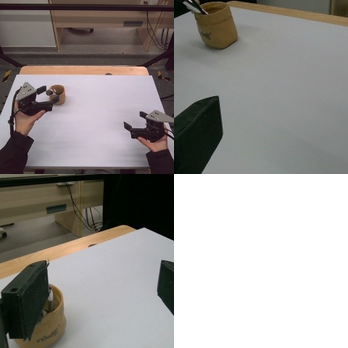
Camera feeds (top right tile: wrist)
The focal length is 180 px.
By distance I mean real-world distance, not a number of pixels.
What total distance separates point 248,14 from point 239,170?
46.2 cm

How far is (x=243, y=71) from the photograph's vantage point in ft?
1.119

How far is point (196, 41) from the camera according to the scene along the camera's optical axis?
47.1cm

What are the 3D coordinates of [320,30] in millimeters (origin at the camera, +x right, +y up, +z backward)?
(138, 130, -407)

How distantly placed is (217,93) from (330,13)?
1419mm

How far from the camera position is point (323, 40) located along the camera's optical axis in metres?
0.373

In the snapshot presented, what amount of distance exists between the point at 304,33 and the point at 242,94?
8.49 inches

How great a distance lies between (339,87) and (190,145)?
244 millimetres

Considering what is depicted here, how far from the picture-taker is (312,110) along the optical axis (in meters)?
0.244

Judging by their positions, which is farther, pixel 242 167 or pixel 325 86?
pixel 325 86

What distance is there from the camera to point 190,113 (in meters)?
0.079

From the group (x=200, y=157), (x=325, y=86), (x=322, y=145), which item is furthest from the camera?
(x=325, y=86)

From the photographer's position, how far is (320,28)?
41.3cm

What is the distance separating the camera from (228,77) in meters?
0.336

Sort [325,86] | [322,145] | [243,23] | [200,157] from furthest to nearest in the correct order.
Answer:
[243,23], [325,86], [322,145], [200,157]

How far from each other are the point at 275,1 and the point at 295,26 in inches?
50.16

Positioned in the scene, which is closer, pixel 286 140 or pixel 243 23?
pixel 286 140

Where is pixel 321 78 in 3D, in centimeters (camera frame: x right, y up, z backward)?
(10.0, 1.4, -28.9)

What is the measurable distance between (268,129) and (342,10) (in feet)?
5.477

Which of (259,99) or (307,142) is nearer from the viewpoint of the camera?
(307,142)

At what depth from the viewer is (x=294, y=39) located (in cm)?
39.5

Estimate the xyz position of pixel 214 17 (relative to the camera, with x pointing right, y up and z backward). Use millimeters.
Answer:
(-89, 136, -374)

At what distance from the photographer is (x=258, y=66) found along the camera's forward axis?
0.345 meters
